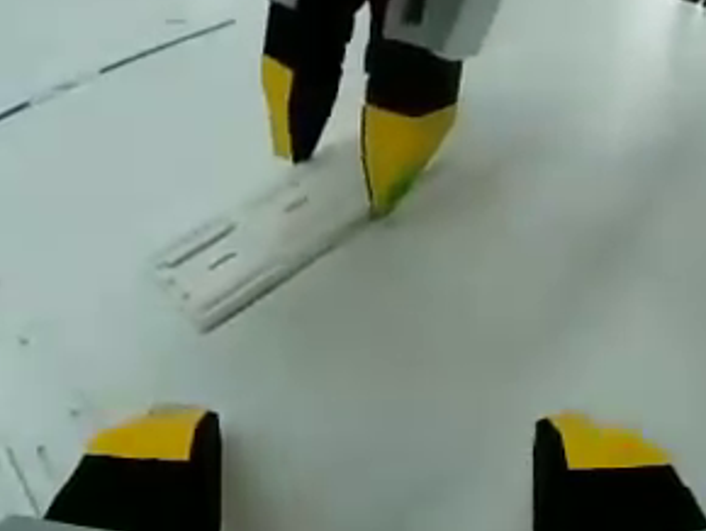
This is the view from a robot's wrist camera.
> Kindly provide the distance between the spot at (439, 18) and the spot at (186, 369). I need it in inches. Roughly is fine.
5 inches
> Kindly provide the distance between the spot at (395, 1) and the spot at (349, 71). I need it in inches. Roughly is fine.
6 inches
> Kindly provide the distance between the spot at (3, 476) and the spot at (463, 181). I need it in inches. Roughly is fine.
8 inches
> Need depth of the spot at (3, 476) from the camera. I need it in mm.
121 millimeters
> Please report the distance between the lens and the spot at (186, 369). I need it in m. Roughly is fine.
0.15 meters
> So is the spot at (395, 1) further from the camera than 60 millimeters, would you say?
yes
